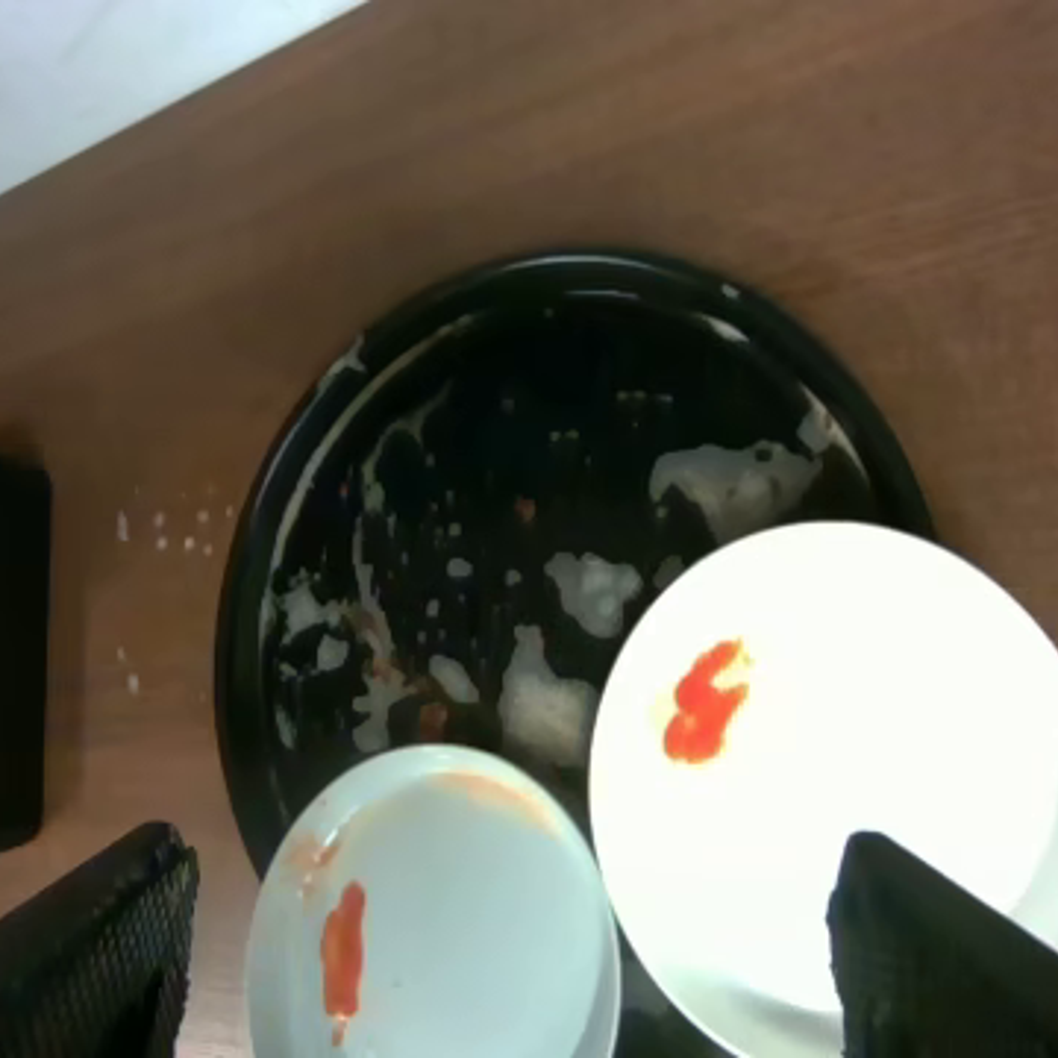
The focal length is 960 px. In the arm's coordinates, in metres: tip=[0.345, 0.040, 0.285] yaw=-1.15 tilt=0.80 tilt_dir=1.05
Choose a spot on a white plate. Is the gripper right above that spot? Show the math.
White plate: at (850, 768)
Spot straight below the gripper: (928, 758)
Gap right in the picture: about -0.026 m
Gap up in the picture: about -0.005 m
Picture right, in the arm's axes = (cos(yaw), sin(yaw)) = (cos(-1.15), sin(-1.15)) = (0.408, -0.913)
Picture up, in the arm's axes = (-sin(yaw), cos(yaw)) = (0.913, 0.408)
Move = gap right * picture right + gap up * picture up = -0.026 * (0.408, -0.913) + (-0.005) * (0.913, 0.408) = (-0.015, 0.022) m
New position = tip + move = (0.345, 0.040) + (-0.015, 0.022) = (0.330, 0.062) m
Distance to move = sqrt((-0.015)^2 + 0.022^2) = 0.027 m
Lined up (within 0.02 m)? 0.027 >= 0.02, so no
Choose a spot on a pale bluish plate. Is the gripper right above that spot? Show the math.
Pale bluish plate: at (442, 900)
Spot straight below the gripper: (928, 758)
Gap right in the picture: about -0.208 m
Gap up in the picture: about -0.069 m
Picture right, in the arm's axes = (cos(yaw), sin(yaw)) = (cos(-1.15), sin(-1.15)) = (0.408, -0.913)
Picture up, in the arm's axes = (-sin(yaw), cos(yaw)) = (0.913, 0.408)
Move = gap right * picture right + gap up * picture up = -0.208 * (0.408, -0.913) + (-0.069) * (0.913, 0.408) = (-0.148, 0.162) m
New position = tip + move = (0.345, 0.040) + (-0.148, 0.162) = (0.197, 0.202) m
Distance to move = sqrt((-0.148)^2 + 0.162^2) = 0.219 m
Lined up (within 0.02 m)? 0.219 >= 0.02, so no
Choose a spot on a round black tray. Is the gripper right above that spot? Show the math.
Round black tray: at (454, 383)
Spot straight below the gripper: (928, 758)
Gap right in the picture: about -0.209 m
Gap up in the picture: about 0.177 m
Picture right, in the arm's axes = (cos(yaw), sin(yaw)) = (cos(-1.15), sin(-1.15)) = (0.408, -0.913)
Picture up, in the arm's axes = (-sin(yaw), cos(yaw)) = (0.913, 0.408)
Move = gap right * picture right + gap up * picture up = -0.209 * (0.408, -0.913) + 0.177 * (0.913, 0.408) = (0.076, 0.263) m
New position = tip + move = (0.345, 0.040) + (0.076, 0.263) = (0.421, 0.303) m
Distance to move = sqrt(0.076^2 + 0.263^2) = 0.274 m
Lined up (within 0.02 m)? 0.274 >= 0.02, so no
